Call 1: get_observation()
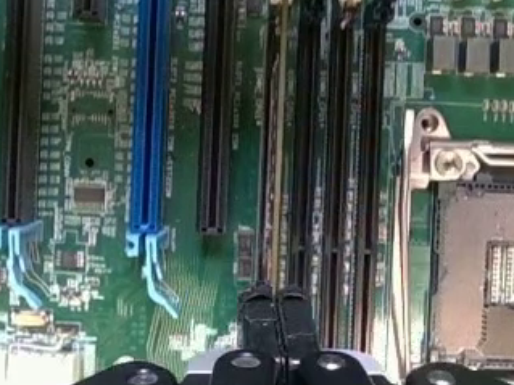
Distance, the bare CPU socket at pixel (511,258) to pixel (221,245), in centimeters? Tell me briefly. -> distance from the bare CPU socket at pixel (511,258) to pixel (221,245) is roughly 9.2 cm
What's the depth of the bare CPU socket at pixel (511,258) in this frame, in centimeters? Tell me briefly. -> The bare CPU socket at pixel (511,258) sits 20.6 cm from the camera.
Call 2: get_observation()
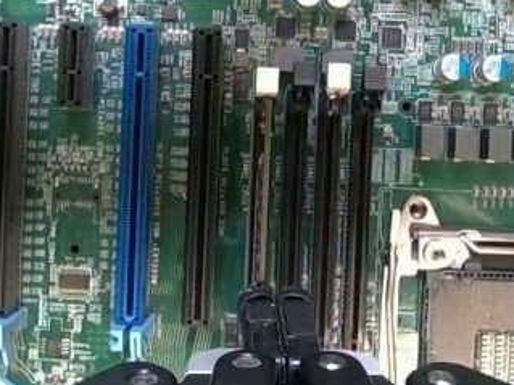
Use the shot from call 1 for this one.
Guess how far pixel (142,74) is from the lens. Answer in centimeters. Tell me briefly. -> Along the camera's viewing axis, pixel (142,74) is 19.0 cm out.
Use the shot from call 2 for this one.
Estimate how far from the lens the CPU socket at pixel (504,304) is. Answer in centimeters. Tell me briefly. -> In camera coordinates, the CPU socket at pixel (504,304) has a depth of 20.5 cm.
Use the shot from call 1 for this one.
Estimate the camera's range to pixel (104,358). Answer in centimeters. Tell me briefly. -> The distance between the lens and pixel (104,358) is 20.5 cm.
